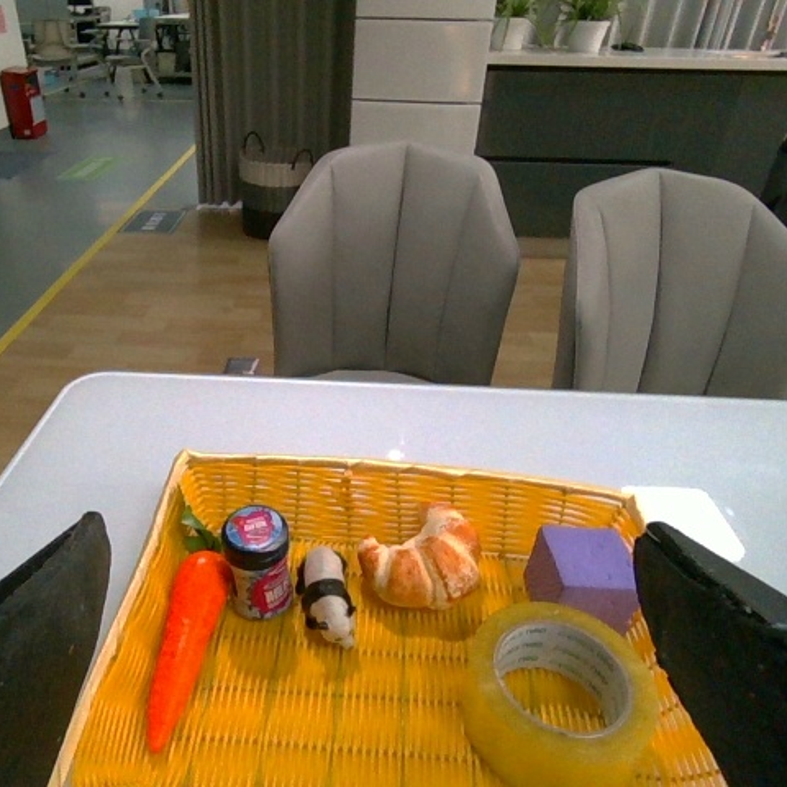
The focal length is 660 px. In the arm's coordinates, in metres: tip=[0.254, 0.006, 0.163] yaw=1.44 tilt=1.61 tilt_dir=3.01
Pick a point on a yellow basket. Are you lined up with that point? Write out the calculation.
Yellow basket: at (291, 709)
Going straight down, the gripper lands: below the picture
Gap right in the picture ~ -0.007 m
Gap up in the picture ~ 0.209 m
Picture right, in the arm's axes = (cos(yaw), sin(yaw)) = (cos(1.44), sin(1.44)) = (0.130, 0.991)
Picture up, in the arm's axes = (-sin(yaw), cos(yaw)) = (-0.991, 0.130)
Move = gap right * picture right + gap up * picture up = -0.007 * (0.130, 0.991) + 0.209 * (-0.991, 0.130) = (-0.208, 0.020) m
New position = tip + move = (0.254, 0.006) + (-0.208, 0.020) = (0.046, 0.026) m
Length of the move = sqrt((-0.208)**2 + 0.020**2) = 0.209 m
Lined up (within 0.02 m)? 0.209 >= 0.02, so no
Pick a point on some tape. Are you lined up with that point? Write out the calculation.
Tape: at (530, 753)
Going straight down, the gripper lands: below the picture
Gap right in the picture ~ 0.129 m
Gap up in the picture ~ 0.154 m
Picture right, in the arm's axes = (cos(yaw), sin(yaw)) = (cos(1.44), sin(1.44)) = (0.130, 0.991)
Picture up, in the arm's axes = (-sin(yaw), cos(yaw)) = (-0.991, 0.130)
Move = gap right * picture right + gap up * picture up = 0.129 * (0.130, 0.991) + 0.154 * (-0.991, 0.130) = (-0.136, 0.148) m
New position = tip + move = (0.254, 0.006) + (-0.136, 0.148) = (0.118, 0.154) m
Length of the move = sqrt((-0.136)**2 + 0.148**2) = 0.201 m
Lined up (within 0.02 m)? 0.201 >= 0.02, so no
